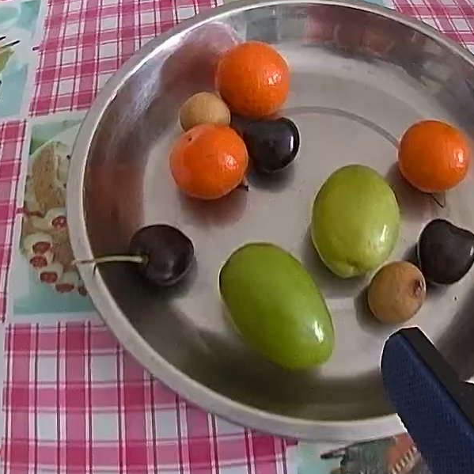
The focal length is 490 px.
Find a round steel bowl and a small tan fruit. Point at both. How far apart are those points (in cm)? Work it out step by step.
Round steel bowl: at (372, 72), depth ≈ 26.5 cm
Small tan fruit: at (205, 108), depth ≈ 24.3 cm
Difference across the image ≈ 10.5 cm
Depth difference = 26.5 - 24.3 = 2.2 cm
Distance = √(difference across the image² + depth difference²) = √(10.5² + 2.2²) = 10.7 cm
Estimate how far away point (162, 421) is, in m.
0.187
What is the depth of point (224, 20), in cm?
26.3
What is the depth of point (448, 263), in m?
0.187
